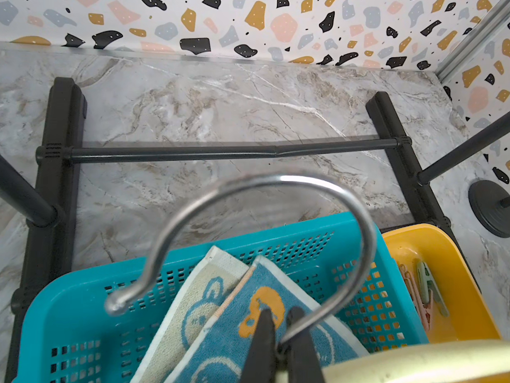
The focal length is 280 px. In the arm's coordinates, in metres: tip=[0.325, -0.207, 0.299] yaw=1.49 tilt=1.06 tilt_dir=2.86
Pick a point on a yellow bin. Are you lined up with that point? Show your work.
Yellow bin: pixel (440, 245)
Spot straight below the gripper: (206, 341)
Offset right in the image ≈ 0.341 m
Offset up in the image ≈ 0.119 m
Image right, in the arm's axes = (cos(yaw), sin(yaw)) = (cos(1.49), sin(1.49)) = (0.081, 0.997)
Image up, in the arm's axes = (-sin(yaw), cos(yaw)) = (-0.997, 0.081)
Move = offset right · image right + offset up · image up = 0.341 · (0.081, 0.997) + 0.119 · (-0.997, 0.081) = (-0.091, 0.350) m
Goal = tip + move = (0.325, -0.207) + (-0.091, 0.350) = (0.234, 0.143) m
Distance to move = √((-0.091)² + 0.350²) = 0.362 m
Lined up (within 0.02 m)? 0.362 ≥ 0.02, so no
